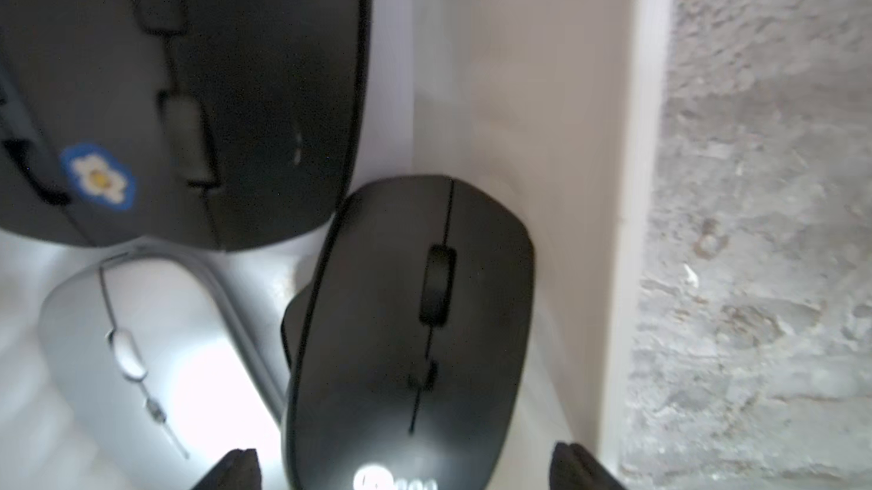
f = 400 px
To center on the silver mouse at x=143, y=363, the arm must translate left.
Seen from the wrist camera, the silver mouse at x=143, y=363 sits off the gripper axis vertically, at 5 mm up.
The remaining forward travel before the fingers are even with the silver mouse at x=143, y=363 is 25 mm.
